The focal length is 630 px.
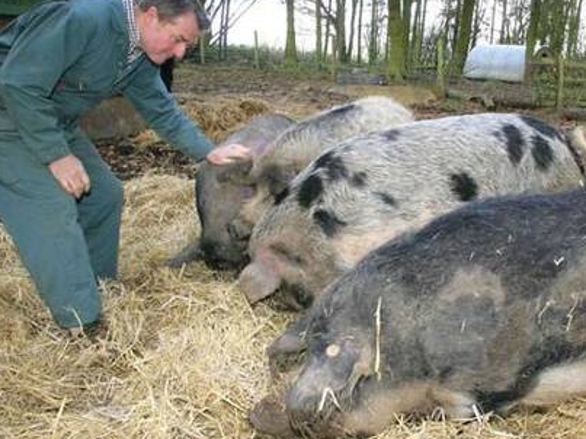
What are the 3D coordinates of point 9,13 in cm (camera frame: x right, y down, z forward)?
(-342, -249, 807)

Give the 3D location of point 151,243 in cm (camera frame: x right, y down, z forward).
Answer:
(-112, 19, 520)

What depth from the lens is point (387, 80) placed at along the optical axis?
17.2 metres

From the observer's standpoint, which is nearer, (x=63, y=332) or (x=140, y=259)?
(x=63, y=332)

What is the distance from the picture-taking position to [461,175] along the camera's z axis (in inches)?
146

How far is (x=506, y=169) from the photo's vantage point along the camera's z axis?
12.7 feet

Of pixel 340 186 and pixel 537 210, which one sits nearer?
pixel 537 210

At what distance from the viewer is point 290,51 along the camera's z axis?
2734 cm

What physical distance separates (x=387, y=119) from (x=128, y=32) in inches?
81.0

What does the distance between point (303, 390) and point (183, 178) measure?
5072mm

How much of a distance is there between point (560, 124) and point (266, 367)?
33.3ft

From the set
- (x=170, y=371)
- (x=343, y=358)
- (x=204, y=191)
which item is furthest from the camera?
(x=204, y=191)

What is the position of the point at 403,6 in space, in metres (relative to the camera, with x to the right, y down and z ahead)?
(3.67, -7.04, 20.96)

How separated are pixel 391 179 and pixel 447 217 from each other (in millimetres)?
889

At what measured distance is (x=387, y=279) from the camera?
2493 mm

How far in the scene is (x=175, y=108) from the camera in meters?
4.39

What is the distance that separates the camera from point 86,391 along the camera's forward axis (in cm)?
313

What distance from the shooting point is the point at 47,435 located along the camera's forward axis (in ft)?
8.72

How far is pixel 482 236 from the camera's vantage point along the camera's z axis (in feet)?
8.31

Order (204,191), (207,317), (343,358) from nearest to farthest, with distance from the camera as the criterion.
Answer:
(343,358) → (207,317) → (204,191)

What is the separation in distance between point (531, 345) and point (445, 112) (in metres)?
10.7

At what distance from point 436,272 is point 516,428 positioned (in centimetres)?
79
